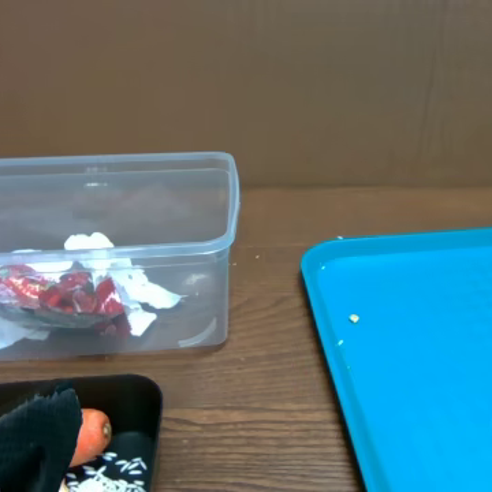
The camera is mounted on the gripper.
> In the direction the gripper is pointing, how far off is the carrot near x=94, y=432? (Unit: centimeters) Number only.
10.5
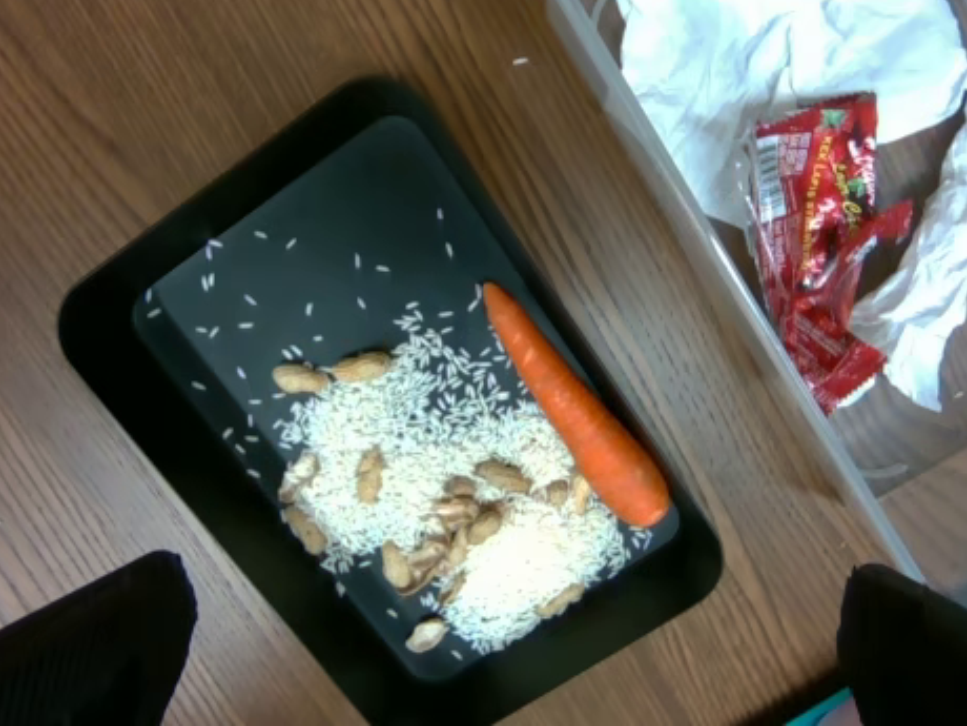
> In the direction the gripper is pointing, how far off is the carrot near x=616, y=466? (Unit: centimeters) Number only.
18.5
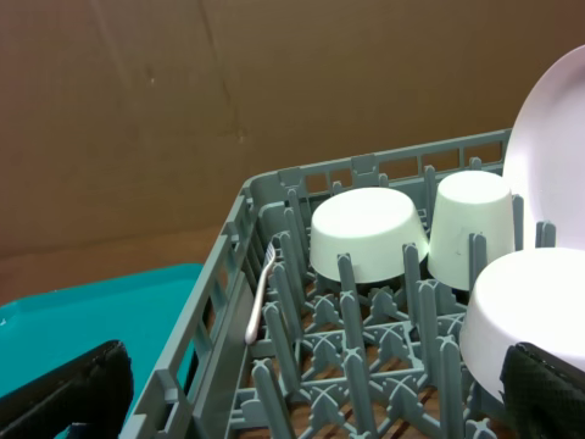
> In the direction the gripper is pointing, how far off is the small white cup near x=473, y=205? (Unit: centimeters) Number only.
21.2
